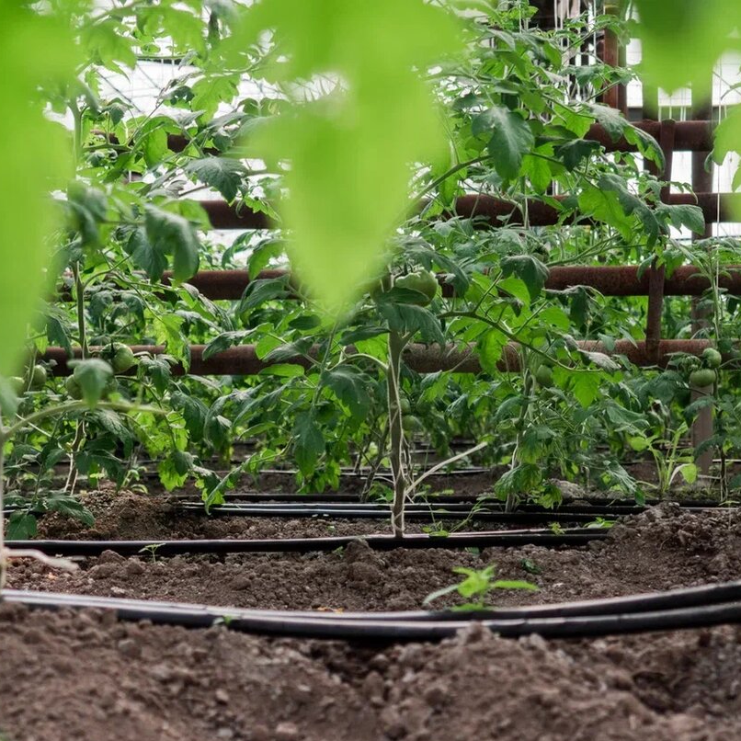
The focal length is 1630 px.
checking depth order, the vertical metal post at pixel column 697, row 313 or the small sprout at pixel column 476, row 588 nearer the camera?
The small sprout
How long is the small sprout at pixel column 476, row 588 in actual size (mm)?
153mm
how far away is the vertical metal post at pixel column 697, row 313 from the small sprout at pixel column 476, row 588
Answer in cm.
251.0cm
